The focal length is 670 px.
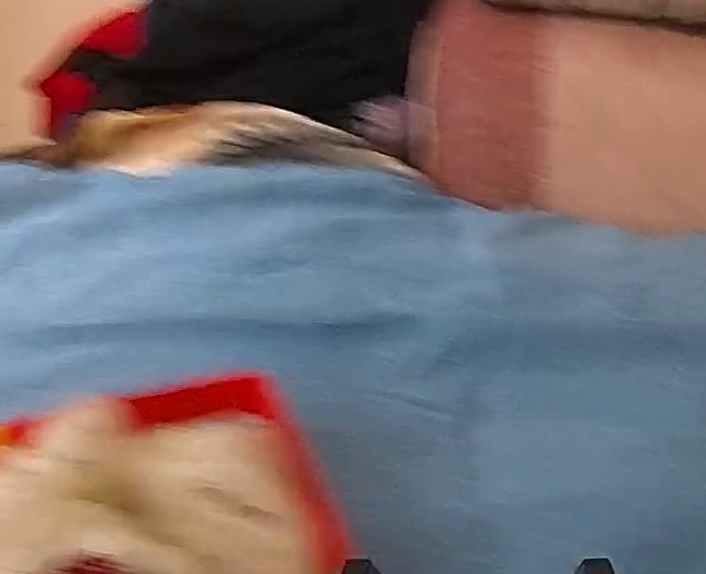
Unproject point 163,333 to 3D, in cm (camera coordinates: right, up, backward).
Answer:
(-10.8, -2.4, -37.3)

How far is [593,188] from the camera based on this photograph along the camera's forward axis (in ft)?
1.756

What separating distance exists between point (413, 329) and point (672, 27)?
0.370 metres

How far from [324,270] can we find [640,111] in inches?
11.70

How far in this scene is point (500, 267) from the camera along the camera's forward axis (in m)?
0.428

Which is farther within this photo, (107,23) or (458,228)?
(107,23)

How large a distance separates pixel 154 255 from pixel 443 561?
31.5 cm

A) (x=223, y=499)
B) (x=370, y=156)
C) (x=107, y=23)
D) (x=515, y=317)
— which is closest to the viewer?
(x=223, y=499)

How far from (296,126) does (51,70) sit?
459 millimetres

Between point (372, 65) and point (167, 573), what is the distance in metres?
0.548

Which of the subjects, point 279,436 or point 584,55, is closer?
point 279,436

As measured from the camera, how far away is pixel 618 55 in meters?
0.511

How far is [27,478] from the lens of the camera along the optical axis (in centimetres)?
22.0

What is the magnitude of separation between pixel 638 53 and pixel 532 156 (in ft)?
0.426

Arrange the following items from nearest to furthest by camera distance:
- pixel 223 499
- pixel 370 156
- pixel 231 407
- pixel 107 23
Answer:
1. pixel 223 499
2. pixel 231 407
3. pixel 370 156
4. pixel 107 23

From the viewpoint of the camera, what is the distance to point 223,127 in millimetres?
587

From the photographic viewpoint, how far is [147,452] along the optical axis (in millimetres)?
234

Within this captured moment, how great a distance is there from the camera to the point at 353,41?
650 millimetres

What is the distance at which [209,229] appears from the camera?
19.03 inches

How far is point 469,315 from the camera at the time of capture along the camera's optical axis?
36.3cm

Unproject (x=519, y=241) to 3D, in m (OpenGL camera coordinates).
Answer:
(0.118, 0.034, -0.471)

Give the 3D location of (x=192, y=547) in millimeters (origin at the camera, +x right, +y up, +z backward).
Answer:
(-54, -81, -201)

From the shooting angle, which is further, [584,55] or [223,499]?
[584,55]
